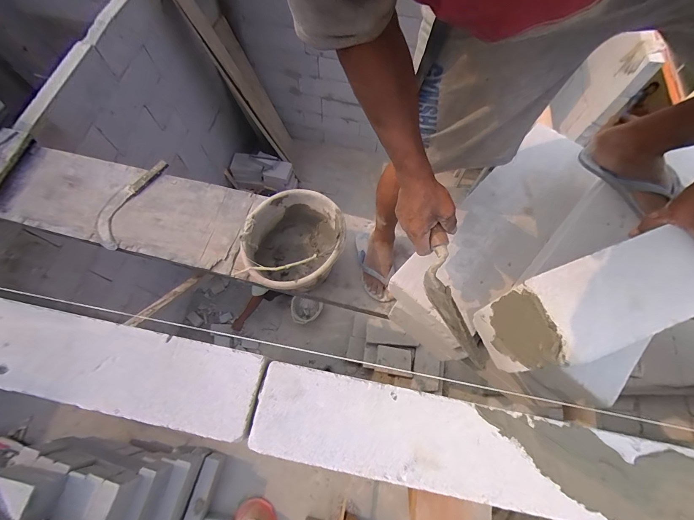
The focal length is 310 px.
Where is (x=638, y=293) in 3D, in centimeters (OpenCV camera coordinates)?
(32.2, 3.8, 34.6)

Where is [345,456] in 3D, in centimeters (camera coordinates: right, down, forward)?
(-0.2, 22.0, 35.1)

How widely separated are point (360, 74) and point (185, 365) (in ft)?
1.353

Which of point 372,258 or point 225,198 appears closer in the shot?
point 372,258

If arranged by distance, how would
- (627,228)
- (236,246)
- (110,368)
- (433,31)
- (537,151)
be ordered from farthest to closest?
1. (236,246)
2. (537,151)
3. (627,228)
4. (433,31)
5. (110,368)

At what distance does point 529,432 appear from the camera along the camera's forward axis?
0.367 m

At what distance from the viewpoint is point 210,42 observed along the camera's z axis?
82.35 inches

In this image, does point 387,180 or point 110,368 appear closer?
point 110,368

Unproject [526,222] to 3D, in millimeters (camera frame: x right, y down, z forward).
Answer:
(412, -87, 720)

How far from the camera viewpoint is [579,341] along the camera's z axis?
323 mm

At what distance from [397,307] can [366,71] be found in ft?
1.774

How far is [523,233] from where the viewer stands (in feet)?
2.325

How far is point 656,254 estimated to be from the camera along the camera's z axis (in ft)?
1.193

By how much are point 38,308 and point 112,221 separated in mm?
823

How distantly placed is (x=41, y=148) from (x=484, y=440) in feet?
5.817

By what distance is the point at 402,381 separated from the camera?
2.684 metres

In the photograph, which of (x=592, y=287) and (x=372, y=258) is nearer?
(x=592, y=287)

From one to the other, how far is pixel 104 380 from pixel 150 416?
7.5 centimetres

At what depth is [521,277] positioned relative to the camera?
666mm

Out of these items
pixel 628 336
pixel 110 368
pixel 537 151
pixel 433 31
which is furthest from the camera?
pixel 537 151

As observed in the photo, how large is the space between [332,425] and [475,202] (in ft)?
1.954

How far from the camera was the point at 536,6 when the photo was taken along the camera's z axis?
0.787 ft

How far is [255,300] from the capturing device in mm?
2639
